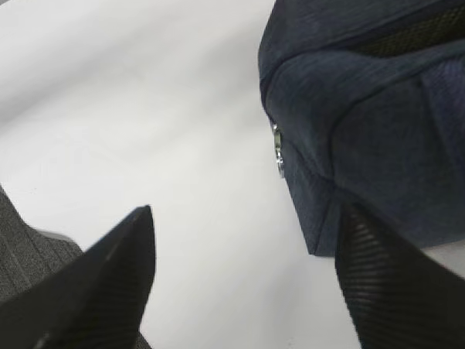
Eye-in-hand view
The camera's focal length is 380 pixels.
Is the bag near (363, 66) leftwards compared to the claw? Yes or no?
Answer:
No
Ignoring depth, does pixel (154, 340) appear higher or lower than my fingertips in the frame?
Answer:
Lower
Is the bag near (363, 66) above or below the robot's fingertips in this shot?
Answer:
Above
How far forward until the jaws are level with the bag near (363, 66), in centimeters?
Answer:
Roughly 6.6 centimeters
